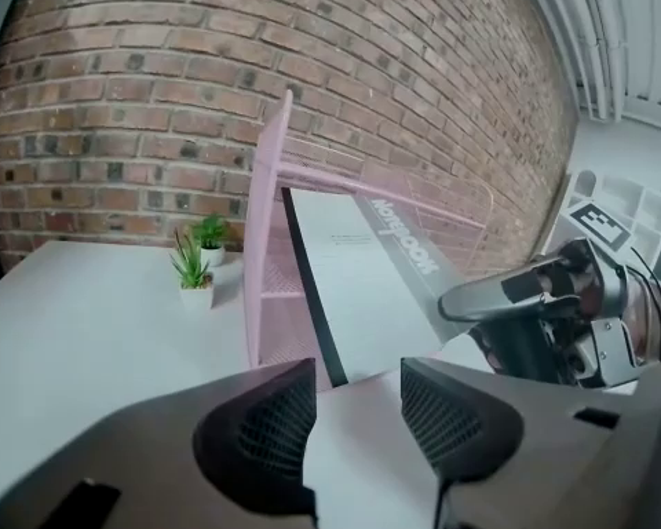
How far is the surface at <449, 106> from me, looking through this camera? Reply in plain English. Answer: The depth of the surface at <449, 106> is 52.4 centimetres.
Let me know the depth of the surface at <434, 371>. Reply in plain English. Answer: The picture puts the surface at <434, 371> at a depth of 6.8 centimetres.
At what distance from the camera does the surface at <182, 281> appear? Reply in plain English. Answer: The depth of the surface at <182, 281> is 28.1 centimetres.
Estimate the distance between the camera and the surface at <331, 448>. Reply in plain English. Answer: Measured from the camera, the surface at <331, 448> is 18.3 centimetres away.
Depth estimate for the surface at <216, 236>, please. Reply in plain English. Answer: The depth of the surface at <216, 236> is 40.6 centimetres.
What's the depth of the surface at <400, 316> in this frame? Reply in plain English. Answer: The camera sees the surface at <400, 316> at a depth of 14.5 centimetres.
